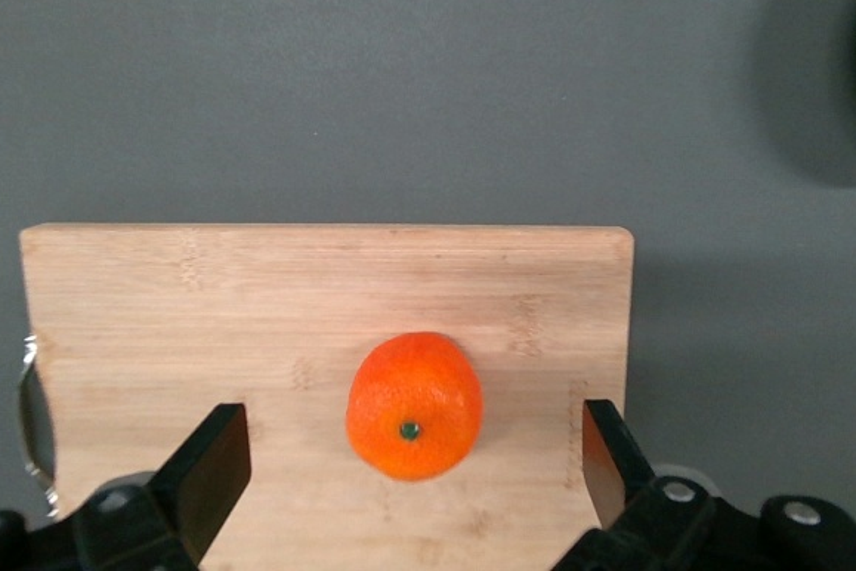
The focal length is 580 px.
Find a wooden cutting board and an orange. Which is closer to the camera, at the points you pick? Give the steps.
Wooden cutting board: at (161, 323), depth ≈ 31.6 cm
Orange: at (414, 401), depth ≈ 26.7 cm
Compare the depths: 26.7 < 31.6
Answer: orange
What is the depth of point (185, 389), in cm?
32.3
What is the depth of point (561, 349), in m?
0.318
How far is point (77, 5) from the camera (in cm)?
29.8
